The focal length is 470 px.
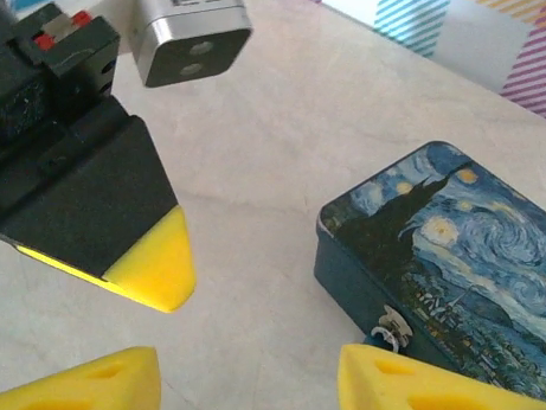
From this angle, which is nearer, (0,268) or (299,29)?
(0,268)

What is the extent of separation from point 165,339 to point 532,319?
0.240 meters

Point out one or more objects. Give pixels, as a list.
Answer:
- padlock [379, 339]

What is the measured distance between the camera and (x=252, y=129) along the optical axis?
479 millimetres

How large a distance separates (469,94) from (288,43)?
218 mm

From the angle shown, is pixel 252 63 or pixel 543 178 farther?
pixel 252 63

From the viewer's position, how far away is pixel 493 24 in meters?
0.482

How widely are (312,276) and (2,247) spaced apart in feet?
0.876

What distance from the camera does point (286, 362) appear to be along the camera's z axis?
33.4 cm

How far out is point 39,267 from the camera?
37.8 cm

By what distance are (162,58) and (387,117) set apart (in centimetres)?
35.0

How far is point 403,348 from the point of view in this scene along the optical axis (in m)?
0.305

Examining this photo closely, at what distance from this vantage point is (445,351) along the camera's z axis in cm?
26.5

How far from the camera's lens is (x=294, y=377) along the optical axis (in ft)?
1.076

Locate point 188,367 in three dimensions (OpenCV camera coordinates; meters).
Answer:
(-0.060, 0.116, 0.330)

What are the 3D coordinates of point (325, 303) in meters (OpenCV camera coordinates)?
(0.039, 0.076, 0.363)

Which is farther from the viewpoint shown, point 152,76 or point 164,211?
point 152,76

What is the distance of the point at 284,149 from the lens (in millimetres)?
462
